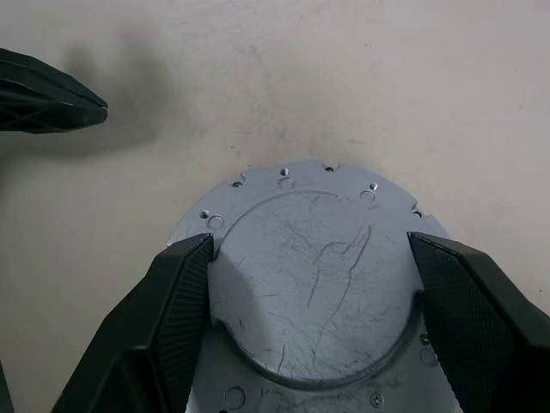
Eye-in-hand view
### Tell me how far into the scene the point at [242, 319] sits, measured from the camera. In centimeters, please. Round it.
8 centimeters.

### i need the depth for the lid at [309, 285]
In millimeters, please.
90 millimeters.

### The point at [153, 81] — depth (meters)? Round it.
0.19 meters.

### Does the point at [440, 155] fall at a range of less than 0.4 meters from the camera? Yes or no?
Yes.

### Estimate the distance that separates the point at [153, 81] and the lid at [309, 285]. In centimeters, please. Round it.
15 centimeters.

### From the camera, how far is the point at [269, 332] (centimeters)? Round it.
8 centimeters.

